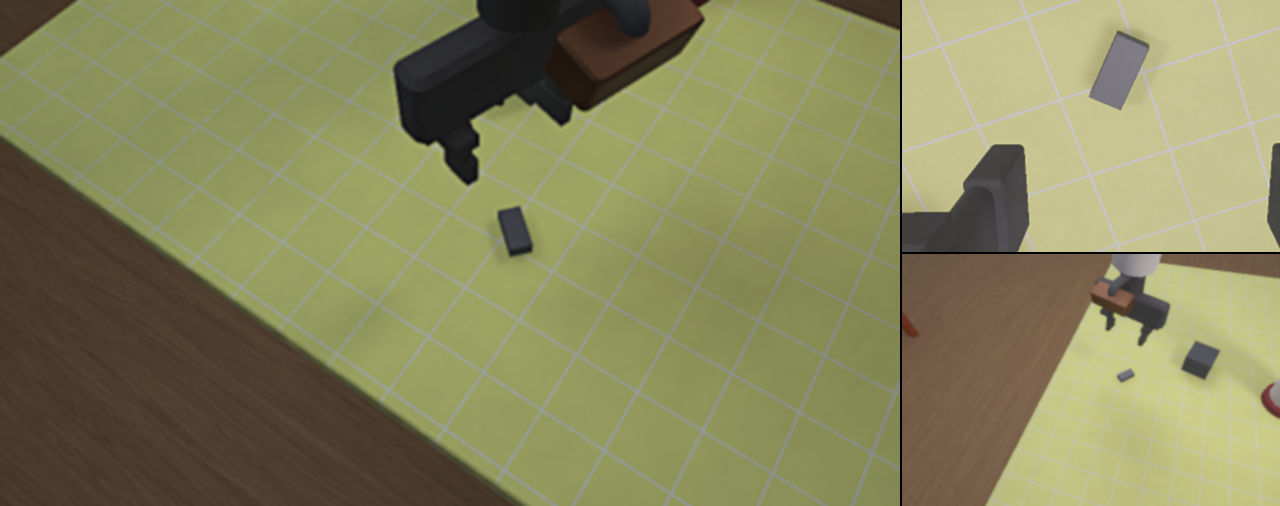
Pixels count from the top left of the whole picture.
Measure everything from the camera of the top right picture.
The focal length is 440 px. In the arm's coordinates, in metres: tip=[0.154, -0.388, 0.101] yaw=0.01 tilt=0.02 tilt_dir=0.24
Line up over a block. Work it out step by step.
Block: pixel (1119, 70)
Spot straight below the gripper: (1140, 69)
Gap right in the image ~ -0.011 m
Gap up in the image ~ 0.003 m
Image right, in the arm's axes = (cos(yaw), sin(yaw)) = (cos(0.01), sin(0.01)) = (1.000, 0.010)
Image up, in the arm's axes = (-sin(yaw), cos(yaw)) = (-0.010, 1.000)
Move = gap right * image right + gap up * image up = -0.011 * (1.000, 0.010) + 0.003 * (-0.010, 1.000) = (-0.011, 0.003) m
Goal = tip + move = (0.154, -0.388) + (-0.011, 0.003) = (0.143, -0.385) m
Length of the move = sqrt((-0.011)**2 + 0.003**2) = 0.011 m
Lined up before moving (within 0.02 m)? 0.011 < 0.02, so yes
